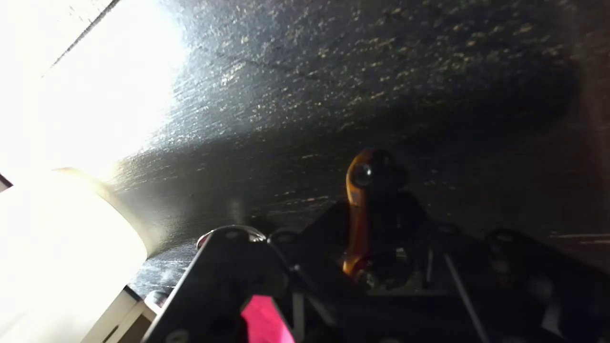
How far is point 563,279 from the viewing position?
0.326 feet

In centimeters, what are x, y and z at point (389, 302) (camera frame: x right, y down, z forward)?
(2.0, 3.1, 8.5)

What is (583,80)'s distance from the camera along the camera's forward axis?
125 millimetres

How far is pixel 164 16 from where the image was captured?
186 mm

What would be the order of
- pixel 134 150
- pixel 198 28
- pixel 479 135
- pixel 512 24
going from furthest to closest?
pixel 134 150 → pixel 198 28 → pixel 479 135 → pixel 512 24

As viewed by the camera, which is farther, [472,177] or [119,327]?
[119,327]

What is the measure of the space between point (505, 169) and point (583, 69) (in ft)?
0.164

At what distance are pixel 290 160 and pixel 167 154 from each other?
11.4cm

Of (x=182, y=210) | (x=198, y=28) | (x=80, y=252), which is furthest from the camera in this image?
(x=80, y=252)

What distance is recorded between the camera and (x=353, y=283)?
3.61 inches

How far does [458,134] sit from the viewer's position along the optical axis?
157 mm

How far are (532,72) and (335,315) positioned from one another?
11.4 centimetres

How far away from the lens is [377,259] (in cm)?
14.1

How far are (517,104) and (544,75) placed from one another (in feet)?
0.046

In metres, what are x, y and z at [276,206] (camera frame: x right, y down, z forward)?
(-0.023, 0.023, 0.252)

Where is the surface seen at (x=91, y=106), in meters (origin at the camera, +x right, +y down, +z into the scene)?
(-0.170, -0.053, 0.274)

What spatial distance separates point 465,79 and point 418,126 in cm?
3.0

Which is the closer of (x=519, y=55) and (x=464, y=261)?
(x=464, y=261)

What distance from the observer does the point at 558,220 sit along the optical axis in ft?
0.536

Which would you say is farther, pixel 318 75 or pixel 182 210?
pixel 182 210

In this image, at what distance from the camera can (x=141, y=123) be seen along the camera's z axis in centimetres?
25.9

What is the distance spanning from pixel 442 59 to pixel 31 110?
1.171 feet

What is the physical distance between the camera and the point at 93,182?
14.45 inches
